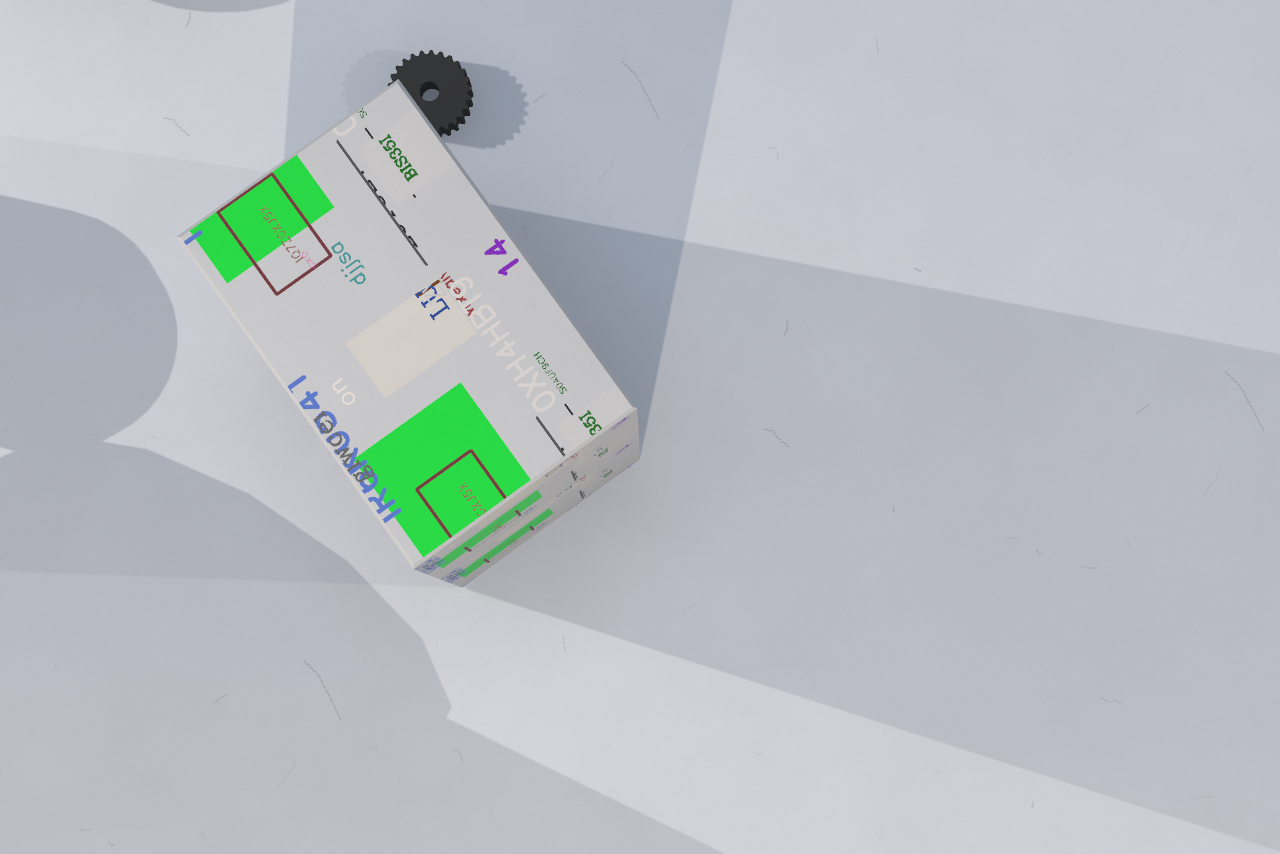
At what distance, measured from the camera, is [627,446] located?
0.70 metres

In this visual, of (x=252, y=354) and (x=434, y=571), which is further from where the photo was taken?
(x=252, y=354)

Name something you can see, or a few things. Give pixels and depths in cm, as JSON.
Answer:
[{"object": "gear", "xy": [440, 80], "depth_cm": 77.2}]

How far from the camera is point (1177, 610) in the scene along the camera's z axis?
0.77 m

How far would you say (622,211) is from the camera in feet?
2.56

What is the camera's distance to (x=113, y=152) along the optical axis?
781 mm

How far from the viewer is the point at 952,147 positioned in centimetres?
78.0

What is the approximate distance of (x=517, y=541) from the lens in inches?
29.47

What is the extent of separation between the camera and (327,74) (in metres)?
0.78

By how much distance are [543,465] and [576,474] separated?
2.34 inches

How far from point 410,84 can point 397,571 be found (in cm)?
13.5

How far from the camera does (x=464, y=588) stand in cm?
77.0

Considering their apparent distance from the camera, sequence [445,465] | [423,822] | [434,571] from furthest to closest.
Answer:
[423,822]
[434,571]
[445,465]

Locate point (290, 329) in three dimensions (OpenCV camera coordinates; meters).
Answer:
(-0.077, -0.022, 0.616)

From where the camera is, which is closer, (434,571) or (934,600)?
(434,571)

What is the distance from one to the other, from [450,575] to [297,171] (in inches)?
5.03

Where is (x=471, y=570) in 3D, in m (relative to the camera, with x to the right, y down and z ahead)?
(-0.044, 0.038, 0.734)
